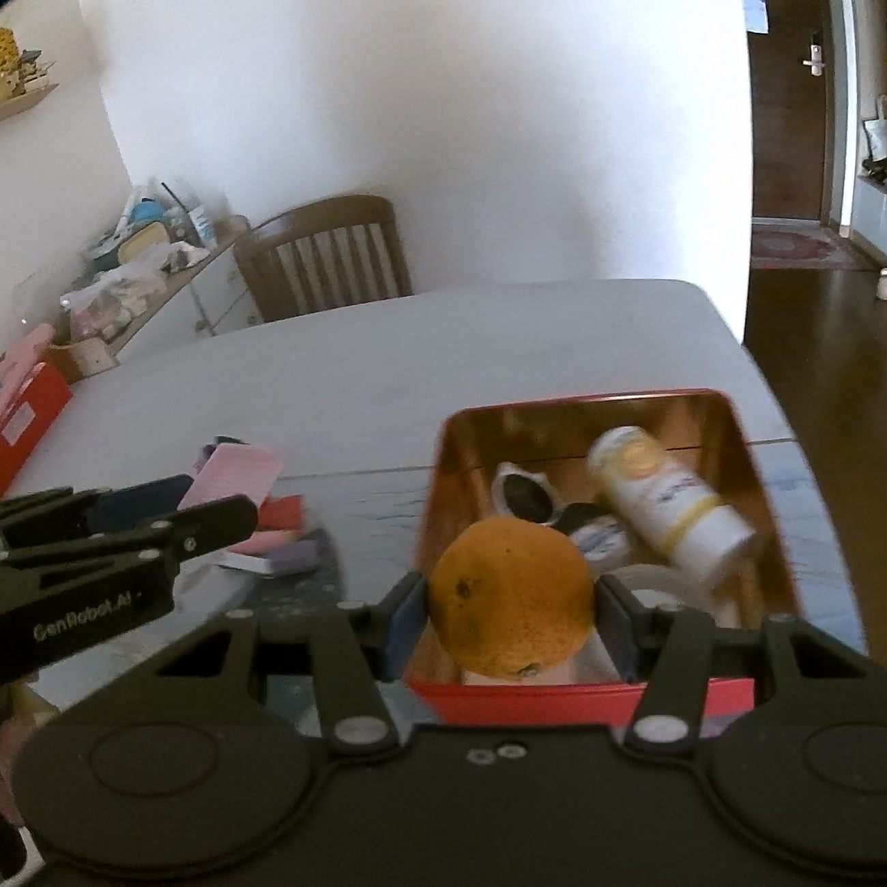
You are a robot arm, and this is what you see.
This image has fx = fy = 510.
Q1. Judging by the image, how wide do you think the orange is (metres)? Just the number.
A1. 0.043

